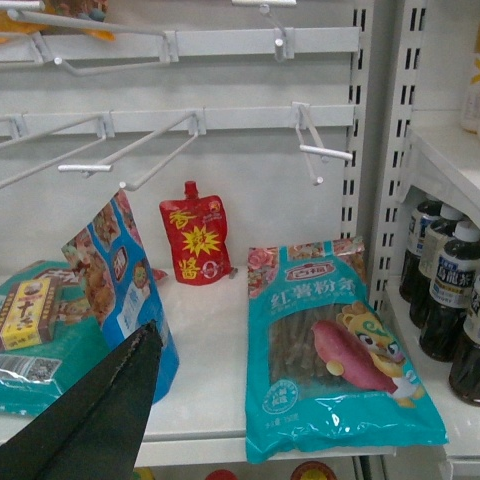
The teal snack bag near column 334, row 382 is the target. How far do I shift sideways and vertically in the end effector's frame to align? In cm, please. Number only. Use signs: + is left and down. (-4.5, 27.4)
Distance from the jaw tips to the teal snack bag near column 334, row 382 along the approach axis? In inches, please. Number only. 8.8
